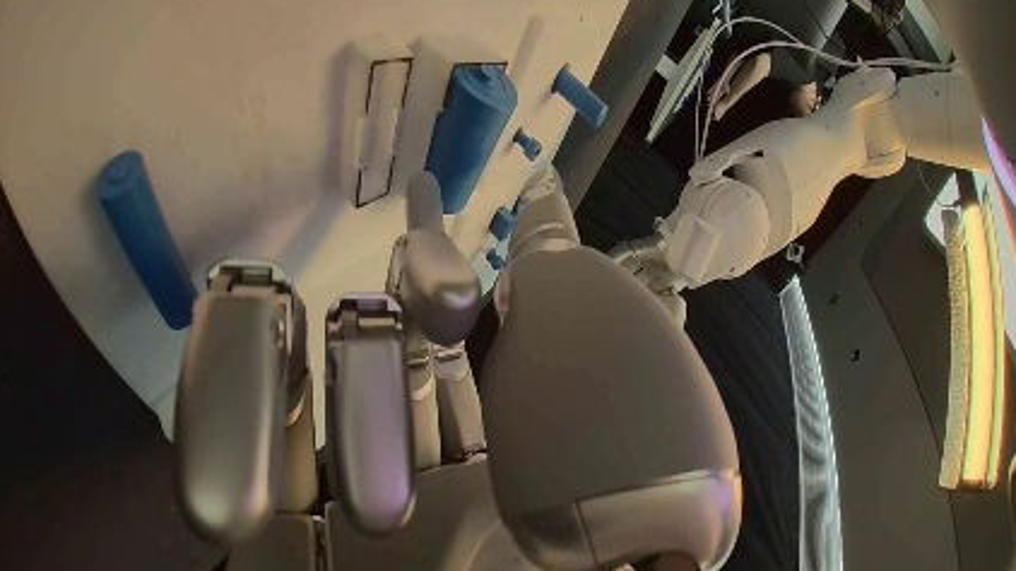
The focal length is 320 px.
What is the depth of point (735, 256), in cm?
28.0
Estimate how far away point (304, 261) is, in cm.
14.0
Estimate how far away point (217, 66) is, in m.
0.064
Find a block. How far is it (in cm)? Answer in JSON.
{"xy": [470, 133], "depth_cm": 13.3}
